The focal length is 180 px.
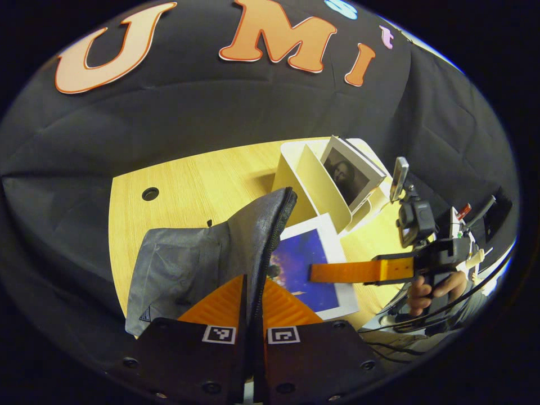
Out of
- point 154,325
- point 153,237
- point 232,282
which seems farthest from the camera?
point 153,237

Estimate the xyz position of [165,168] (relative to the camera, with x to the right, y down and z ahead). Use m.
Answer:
(-0.358, -0.138, 0.539)

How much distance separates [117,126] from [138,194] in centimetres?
25.5

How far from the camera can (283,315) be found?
0.082 metres

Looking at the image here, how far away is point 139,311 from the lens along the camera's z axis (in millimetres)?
219

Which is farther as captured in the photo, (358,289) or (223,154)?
(223,154)

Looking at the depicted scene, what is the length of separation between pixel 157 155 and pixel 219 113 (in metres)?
0.263

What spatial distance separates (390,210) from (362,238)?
25.3cm

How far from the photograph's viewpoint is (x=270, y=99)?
0.525m

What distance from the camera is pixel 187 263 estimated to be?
1.074 feet

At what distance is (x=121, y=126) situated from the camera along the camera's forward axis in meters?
0.337

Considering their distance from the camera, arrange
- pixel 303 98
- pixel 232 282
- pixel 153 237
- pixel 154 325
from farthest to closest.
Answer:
pixel 303 98, pixel 153 237, pixel 232 282, pixel 154 325

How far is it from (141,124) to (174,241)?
39.3 cm

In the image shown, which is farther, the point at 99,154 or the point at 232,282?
the point at 99,154

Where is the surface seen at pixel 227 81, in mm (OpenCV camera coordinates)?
(-108, -397, 398)

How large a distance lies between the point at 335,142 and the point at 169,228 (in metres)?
0.489

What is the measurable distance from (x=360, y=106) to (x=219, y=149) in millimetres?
758

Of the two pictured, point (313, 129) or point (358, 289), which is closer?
point (358, 289)

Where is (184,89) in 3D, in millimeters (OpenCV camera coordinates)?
(-219, -355, 355)

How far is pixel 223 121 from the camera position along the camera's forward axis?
52.8 centimetres

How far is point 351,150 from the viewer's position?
0.369m

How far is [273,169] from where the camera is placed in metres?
0.636

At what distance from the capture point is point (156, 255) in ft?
1.032
